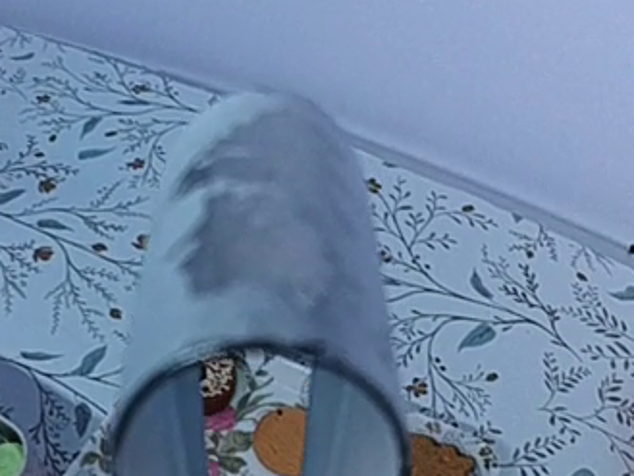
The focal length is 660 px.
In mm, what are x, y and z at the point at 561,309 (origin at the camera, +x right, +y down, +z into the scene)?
(175, 49, 446)

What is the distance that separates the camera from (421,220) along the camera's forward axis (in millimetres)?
493

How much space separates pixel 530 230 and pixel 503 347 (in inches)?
4.65

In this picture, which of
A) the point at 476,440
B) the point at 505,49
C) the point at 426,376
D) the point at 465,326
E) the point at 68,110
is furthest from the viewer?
the point at 68,110

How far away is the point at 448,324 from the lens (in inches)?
16.86

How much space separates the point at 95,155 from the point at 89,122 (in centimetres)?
5.0

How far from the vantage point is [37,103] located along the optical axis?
1.852 feet

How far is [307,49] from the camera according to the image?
1.783ft

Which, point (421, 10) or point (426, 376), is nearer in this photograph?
point (426, 376)

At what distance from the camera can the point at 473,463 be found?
34.7 cm

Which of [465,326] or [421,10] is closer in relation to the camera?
[465,326]

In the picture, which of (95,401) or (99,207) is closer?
(95,401)

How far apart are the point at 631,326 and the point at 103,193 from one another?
1.339 feet

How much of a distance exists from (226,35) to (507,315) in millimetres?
343

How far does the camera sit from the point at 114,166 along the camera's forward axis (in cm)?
50.9

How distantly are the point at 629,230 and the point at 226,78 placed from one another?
0.384m

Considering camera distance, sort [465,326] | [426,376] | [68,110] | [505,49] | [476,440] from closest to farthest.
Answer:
[476,440] → [426,376] → [465,326] → [505,49] → [68,110]

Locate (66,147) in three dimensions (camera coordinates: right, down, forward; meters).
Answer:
(-0.209, -0.078, 0.521)

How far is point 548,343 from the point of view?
42.3cm

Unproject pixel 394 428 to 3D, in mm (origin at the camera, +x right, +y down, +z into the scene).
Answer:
(7, 18, 60)

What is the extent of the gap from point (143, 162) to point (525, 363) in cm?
32.7

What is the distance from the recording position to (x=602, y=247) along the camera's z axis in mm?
511

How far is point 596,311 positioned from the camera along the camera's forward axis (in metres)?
0.446
